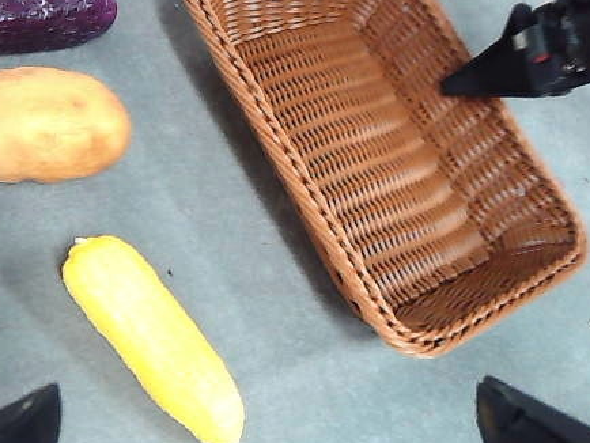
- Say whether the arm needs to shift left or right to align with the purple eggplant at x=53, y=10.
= left
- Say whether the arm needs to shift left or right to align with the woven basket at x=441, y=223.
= right
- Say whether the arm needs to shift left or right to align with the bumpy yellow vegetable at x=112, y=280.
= left
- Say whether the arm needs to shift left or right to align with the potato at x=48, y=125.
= left
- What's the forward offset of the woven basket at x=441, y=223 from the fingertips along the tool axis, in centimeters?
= 33.4
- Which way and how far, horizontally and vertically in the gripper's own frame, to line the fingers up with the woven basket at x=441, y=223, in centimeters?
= right 12.8, down 5.4
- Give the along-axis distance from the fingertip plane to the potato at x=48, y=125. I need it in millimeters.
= 219
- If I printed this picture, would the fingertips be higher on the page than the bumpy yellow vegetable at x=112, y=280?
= no
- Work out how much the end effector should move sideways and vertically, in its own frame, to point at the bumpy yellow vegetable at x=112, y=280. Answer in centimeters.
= left 8.2, down 4.2
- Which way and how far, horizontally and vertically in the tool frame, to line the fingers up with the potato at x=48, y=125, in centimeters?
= left 11.8, up 3.2
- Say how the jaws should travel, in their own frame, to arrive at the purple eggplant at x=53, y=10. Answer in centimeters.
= left 13.3, up 9.1, forward 29.7
